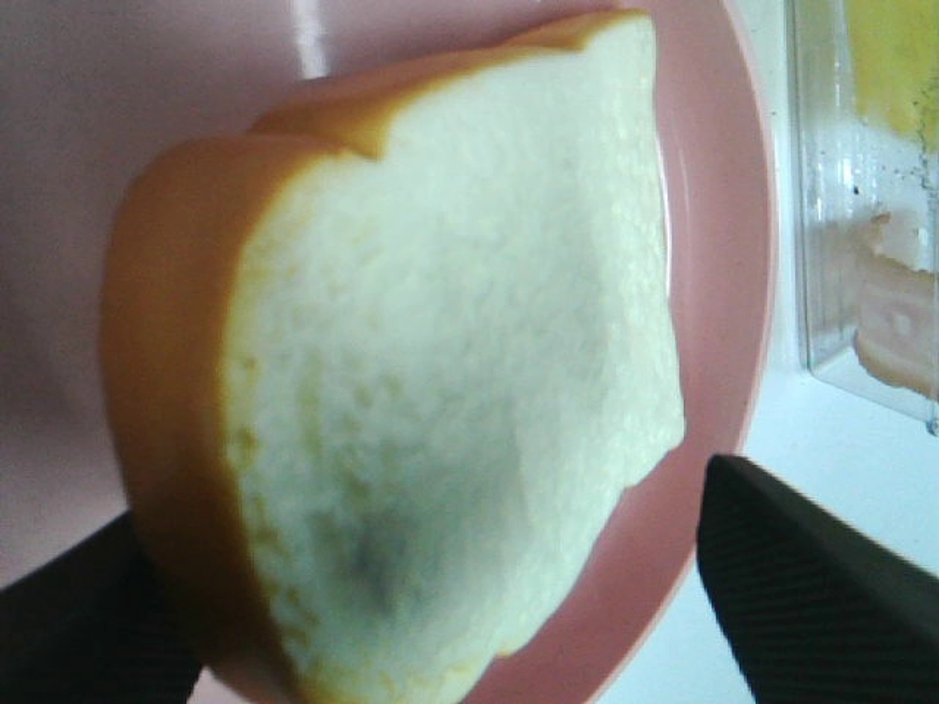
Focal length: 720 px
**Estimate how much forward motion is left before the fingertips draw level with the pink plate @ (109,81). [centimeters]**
That'd be 2.0 centimeters.

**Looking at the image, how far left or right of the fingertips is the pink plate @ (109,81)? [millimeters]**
That's 56 millimeters left.

